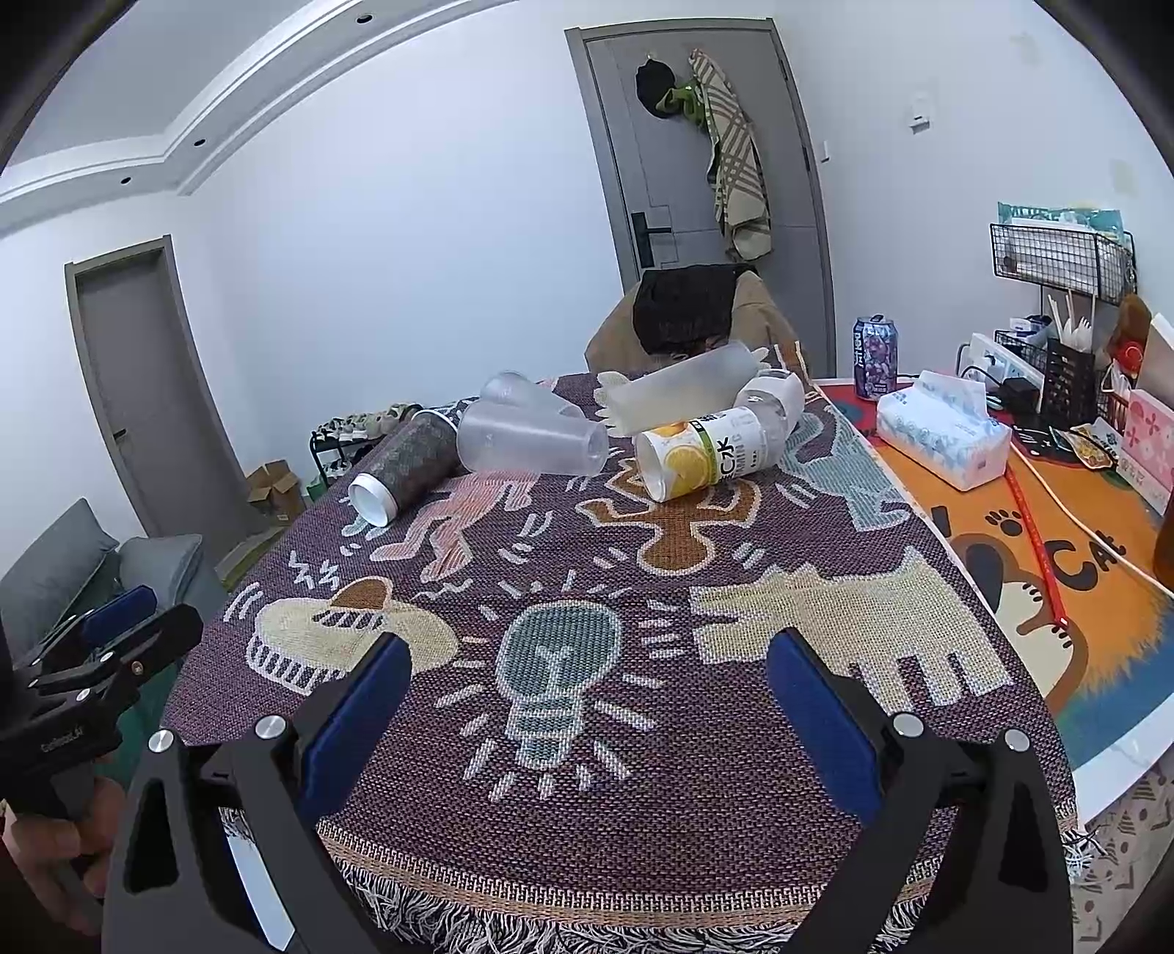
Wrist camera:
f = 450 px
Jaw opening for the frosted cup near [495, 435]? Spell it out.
seven centimetres
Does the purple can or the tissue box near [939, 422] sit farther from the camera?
the purple can
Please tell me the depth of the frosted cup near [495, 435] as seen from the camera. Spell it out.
forty-nine centimetres
